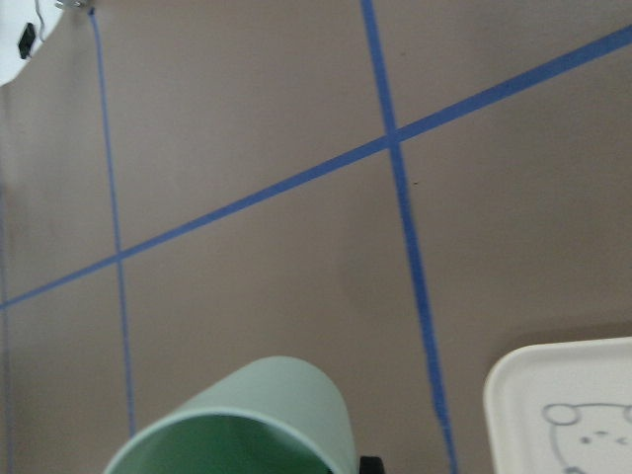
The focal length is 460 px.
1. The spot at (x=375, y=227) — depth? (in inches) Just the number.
13.3
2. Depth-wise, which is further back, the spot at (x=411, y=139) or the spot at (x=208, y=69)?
spot at (x=208, y=69)
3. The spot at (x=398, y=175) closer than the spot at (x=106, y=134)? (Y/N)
Y
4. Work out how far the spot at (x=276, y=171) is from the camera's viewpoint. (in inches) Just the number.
15.6
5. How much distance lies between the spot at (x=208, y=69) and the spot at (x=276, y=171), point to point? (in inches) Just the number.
5.6
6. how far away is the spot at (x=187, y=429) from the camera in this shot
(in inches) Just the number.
6.6
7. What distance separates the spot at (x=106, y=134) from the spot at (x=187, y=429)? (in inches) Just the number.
19.3
